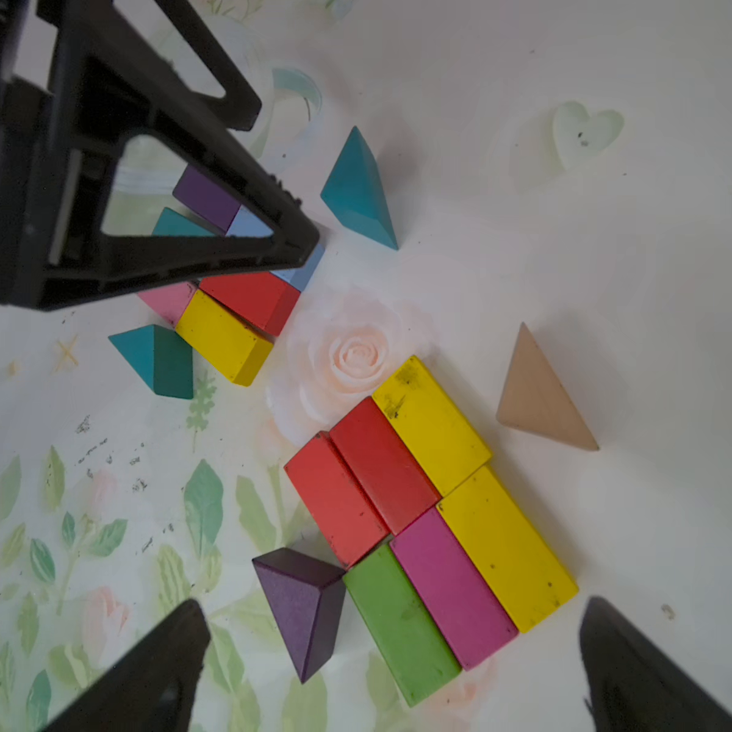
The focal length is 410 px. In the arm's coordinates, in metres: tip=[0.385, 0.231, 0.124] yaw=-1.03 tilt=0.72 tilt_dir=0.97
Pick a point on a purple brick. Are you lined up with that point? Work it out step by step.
Purple brick: pixel (473, 621)
Going straight down, the gripper lands at: (468, 542)
Gap right in the picture ≈ 0.001 m
Gap up in the picture ≈ -0.031 m
Picture right, in the arm's axes = (cos(yaw), sin(yaw)) = (cos(-1.03), sin(-1.03)) = (0.515, -0.857)
Picture up, in the arm's axes = (-sin(yaw), cos(yaw)) = (0.857, 0.515)
Move = gap right × picture right + gap up × picture up = 0.001 × (0.515, -0.857) + (-0.031) × (0.857, 0.515) = (-0.026, -0.017) m
Goal = tip + move = (0.385, 0.231) + (-0.026, -0.017) = (0.359, 0.214) m
Length of the move = √((-0.026)² + (-0.017)²) = 0.031 m
Lined up (within 0.02 m)? 0.031 ≥ 0.02, so no
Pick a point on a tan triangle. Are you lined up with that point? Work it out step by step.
Tan triangle: pixel (538, 410)
Going straight down, the gripper lands at: (468, 542)
Gap right in the picture ≈ 0.032 m
Gap up in the picture ≈ 0.054 m
Picture right, in the arm's axes = (cos(yaw), sin(yaw)) = (cos(-1.03), sin(-1.03)) = (0.515, -0.857)
Picture up, in the arm's axes = (-sin(yaw), cos(yaw)) = (0.857, 0.515)
Move = gap right × picture right + gap up × picture up = 0.032 × (0.515, -0.857) + 0.054 × (0.857, 0.515) = (0.063, 0.000) m
Goal = tip + move = (0.385, 0.231) + (0.063, 0.000) = (0.448, 0.231) m
Length of the move = √(0.063² + 0.000²) = 0.063 m
Lined up (within 0.02 m)? 0.063 ≥ 0.02, so no
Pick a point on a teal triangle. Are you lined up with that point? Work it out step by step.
Teal triangle: pixel (351, 194)
Going straight down, the gripper lands at: (468, 542)
Gap right in the picture ≈ -0.052 m
Gap up in the picture ≈ 0.158 m
Picture right, in the arm's axes = (cos(yaw), sin(yaw)) = (cos(-1.03), sin(-1.03)) = (0.515, -0.857)
Picture up, in the arm's axes = (-sin(yaw), cos(yaw)) = (0.857, 0.515)
Move = gap right × picture right + gap up × picture up = -0.052 × (0.515, -0.857) + 0.158 × (0.857, 0.515) = (0.109, 0.126) m
Goal = tip + move = (0.385, 0.231) + (0.109, 0.126) = (0.494, 0.357) m
Length of the move = √(0.109² + 0.126²) = 0.167 m
Lined up (within 0.02 m)? 0.167 ≥ 0.02, so no
